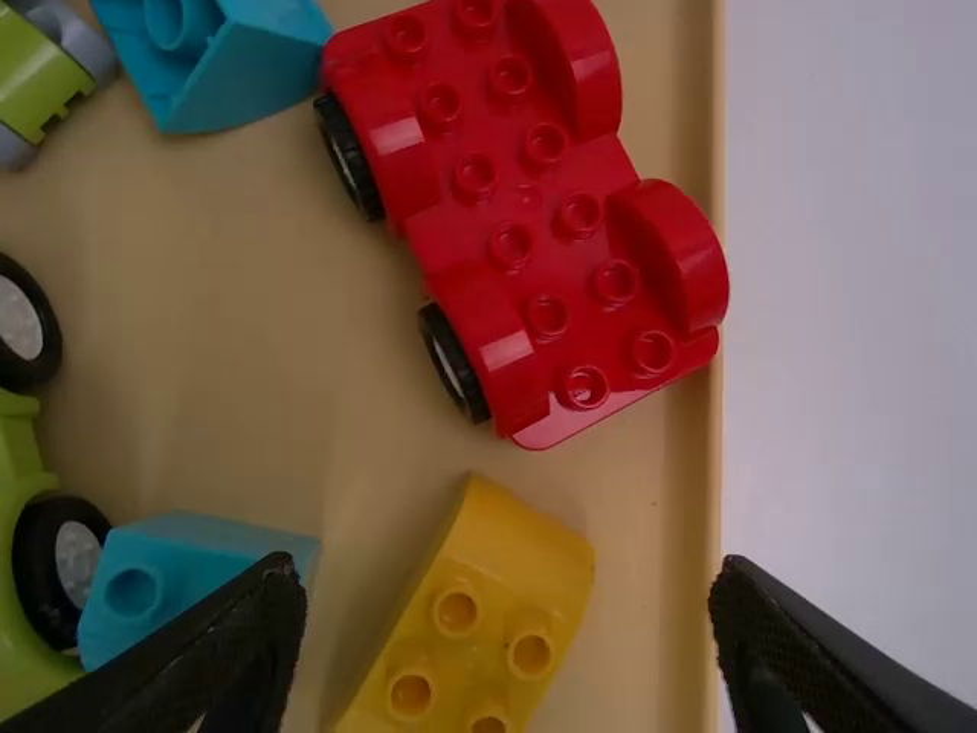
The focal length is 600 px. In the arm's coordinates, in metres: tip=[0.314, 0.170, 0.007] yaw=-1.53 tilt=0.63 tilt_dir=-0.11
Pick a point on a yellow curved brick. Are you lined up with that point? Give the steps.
Yellow curved brick: at (481, 613)
Where the gripper would land if it went straight down: (492, 567)
Gap right in the picture ≈ -0.002 m
Gap up in the picture ≈ -0.008 m
Picture right, in the arm's axes = (cos(yaw), sin(yaw)) = (cos(-1.53), sin(-1.53)) = (0.041, -0.999)
Picture up, in the arm's axes = (-sin(yaw), cos(yaw)) = (0.999, 0.041)
Move = gap right × picture right + gap up × picture up = -0.002 × (0.041, -0.999) + (-0.008) × (0.999, 0.041) = (-0.008, 0.002) m
Goal = tip + move = (0.314, 0.170) + (-0.008, 0.002) = (0.306, 0.172) m
Distance to move = √((-0.008)² + 0.002²) = 0.008 m
Lined up (within 0.02 m)? 0.008 < 0.02, so yes
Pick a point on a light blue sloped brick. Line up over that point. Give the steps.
Light blue sloped brick: at (191, 581)
Where the gripper would land if it went straight down: (492, 567)
Gap right in the picture ≈ -0.051 m
Gap up in the picture ≈ 0.000 m
Picture right, in the arm's axes = (cos(yaw), sin(yaw)) = (cos(-1.53), sin(-1.53)) = (0.041, -0.999)
Picture up, in the arm's axes = (-sin(yaw), cos(yaw)) = (0.999, 0.041)
Move = gap right × picture right + gap up × picture up = -0.051 × (0.041, -0.999) + 0.000 × (0.999, 0.041) = (-0.002, 0.051) m
Goal = tip + move = (0.314, 0.170) + (-0.002, 0.051) = (0.312, 0.221) m
Distance to move = √((-0.002)² + 0.051²) = 0.051 m
Already lined up (within 0.02 m)? 0.051 ≥ 0.02, so no
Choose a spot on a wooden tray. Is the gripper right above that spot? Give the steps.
Wooden tray: at (702, 460)
Where the gripper would land if it went straight down: (492, 567)
Gap right in the picture ≈ 0.052 m
Gap up in the picture ≈ 0.021 m
Picture right, in the arm's axes = (cos(yaw), sin(yaw)) = (cos(-1.53), sin(-1.53)) = (0.041, -0.999)
Picture up, in the arm's axes = (-sin(yaw), cos(yaw)) = (0.999, 0.041)
Move = gap right × picture right + gap up × picture up = 0.052 × (0.041, -0.999) + 0.021 × (0.999, 0.041) = (0.023, -0.051) m
Goal = tip + move = (0.314, 0.170) + (0.023, -0.051) = (0.337, 0.119) m
Distance to move = √(0.023² + (-0.051)²) = 0.056 m
Lined up (within 0.02 m)? 0.056 ≥ 0.02, so no
